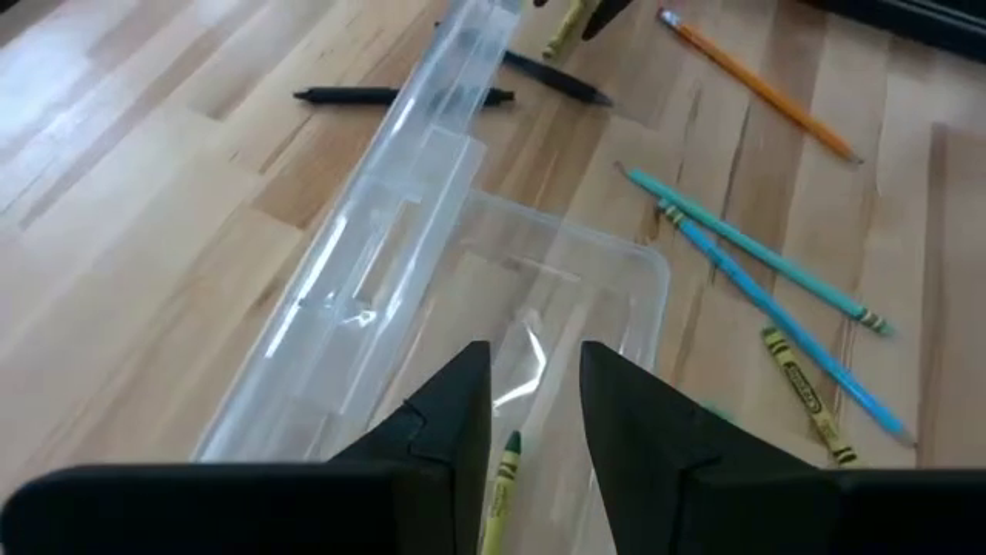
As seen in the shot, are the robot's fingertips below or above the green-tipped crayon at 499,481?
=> Above.
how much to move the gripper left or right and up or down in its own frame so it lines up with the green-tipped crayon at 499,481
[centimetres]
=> 0.9 cm left, 11.6 cm down.
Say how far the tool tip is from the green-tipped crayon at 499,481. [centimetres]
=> 15.0 cm.
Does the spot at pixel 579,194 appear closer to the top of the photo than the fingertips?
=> Yes.
